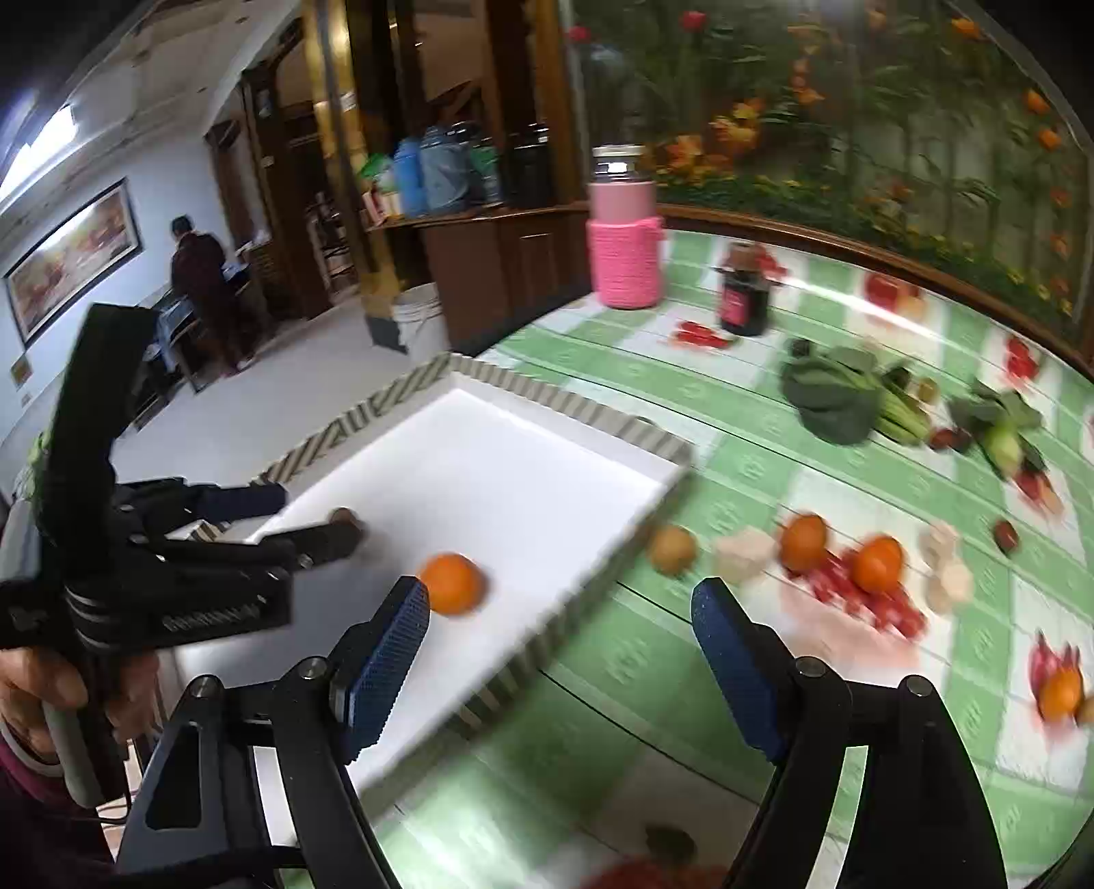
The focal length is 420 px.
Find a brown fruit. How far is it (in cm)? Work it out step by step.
Pixel: (673, 550)
Endpoints: (658, 572), (688, 530)
Apparent size = √((688 − 658)² + (572 − 530)²) = 52 px
Actual size ≈ 2.5 cm
Distance = focal length × actual size / apparent size = 420 × 2.5 / 52 = 20.2 cm
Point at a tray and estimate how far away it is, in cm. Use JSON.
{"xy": [519, 472], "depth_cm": 26.7}
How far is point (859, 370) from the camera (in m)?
0.268
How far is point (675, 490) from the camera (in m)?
0.215
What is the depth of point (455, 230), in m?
1.324
